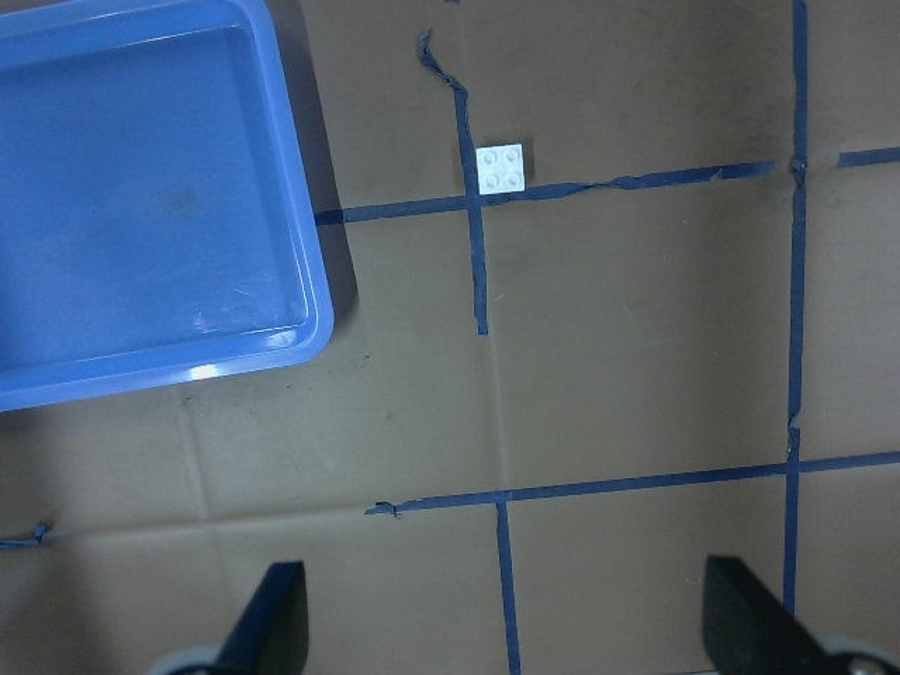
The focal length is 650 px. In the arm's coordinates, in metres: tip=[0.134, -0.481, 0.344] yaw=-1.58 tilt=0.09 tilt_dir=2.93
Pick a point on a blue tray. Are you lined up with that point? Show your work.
Blue tray: at (161, 259)
Going straight down, the gripper lands at: (477, 330)
Error right in the image: about -0.239 m
Error up in the image: about 0.060 m
Image right, in the arm's axes = (cos(yaw), sin(yaw)) = (cos(-1.58), sin(-1.58)) = (-0.009, -1.000)
Image up, in the arm's axes = (-sin(yaw), cos(yaw)) = (1.000, -0.009)
Move = error right * image right + error up * image up = -0.239 * (-0.009, -1.000) + 0.060 * (1.000, -0.009) = (0.062, 0.238) m
Target = tip + move = (0.134, -0.481) + (0.062, 0.238) = (0.196, -0.243) m
Length of the move = sqrt(0.062^2 + 0.238^2) = 0.246 m
Lined up (within 0.02 m)? 0.246 >= 0.02, so no
